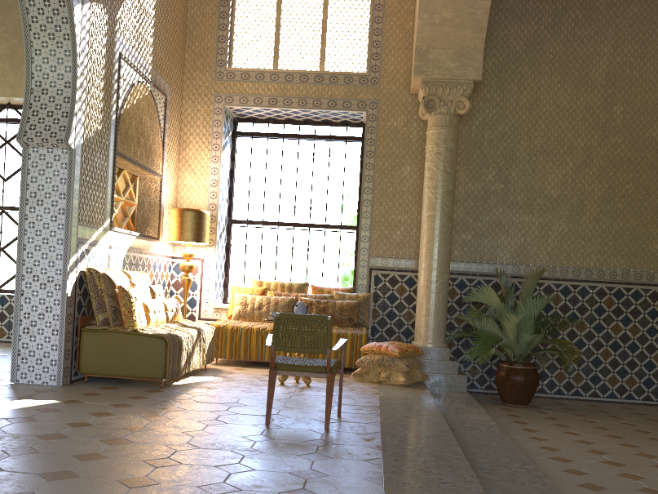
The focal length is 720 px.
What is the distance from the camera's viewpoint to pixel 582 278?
45.5 feet

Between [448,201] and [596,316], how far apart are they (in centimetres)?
369

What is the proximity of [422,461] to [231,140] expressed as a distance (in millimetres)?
10253

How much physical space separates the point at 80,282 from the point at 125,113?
2985 millimetres

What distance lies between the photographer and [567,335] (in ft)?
45.4

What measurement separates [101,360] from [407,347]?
4.89m

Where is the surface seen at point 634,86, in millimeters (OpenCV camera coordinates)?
(5794, -3029, 14036)

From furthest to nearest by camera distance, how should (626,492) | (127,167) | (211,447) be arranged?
1. (127,167)
2. (626,492)
3. (211,447)

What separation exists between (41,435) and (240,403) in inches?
112

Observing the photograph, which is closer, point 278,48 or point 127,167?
point 127,167

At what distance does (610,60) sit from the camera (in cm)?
1409

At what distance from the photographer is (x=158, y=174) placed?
1314 centimetres

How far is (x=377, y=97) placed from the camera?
14.3 m

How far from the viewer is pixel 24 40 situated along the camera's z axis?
373 inches

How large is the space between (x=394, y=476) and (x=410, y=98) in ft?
32.1

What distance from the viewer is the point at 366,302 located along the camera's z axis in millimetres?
13652

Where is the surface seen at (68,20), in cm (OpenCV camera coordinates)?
(-331, -286, 935)

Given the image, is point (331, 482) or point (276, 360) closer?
point (331, 482)

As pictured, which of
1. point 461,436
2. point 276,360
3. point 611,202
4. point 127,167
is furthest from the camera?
point 611,202

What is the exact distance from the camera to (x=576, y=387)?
13758 millimetres

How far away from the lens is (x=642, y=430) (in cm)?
1081

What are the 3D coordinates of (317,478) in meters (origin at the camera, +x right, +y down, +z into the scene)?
(-0.09, 1.82, 5.57)

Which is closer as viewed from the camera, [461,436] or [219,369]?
[461,436]
